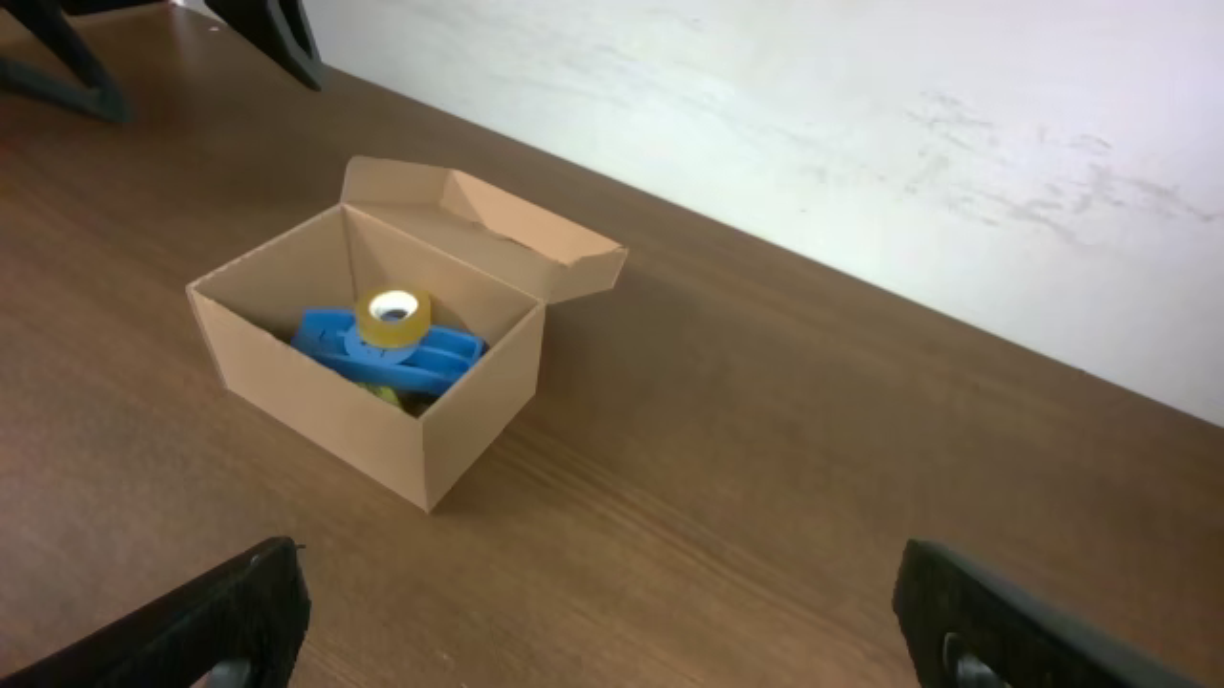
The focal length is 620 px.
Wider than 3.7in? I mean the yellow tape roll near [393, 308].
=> No
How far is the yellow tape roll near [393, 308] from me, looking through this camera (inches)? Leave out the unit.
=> 18.8
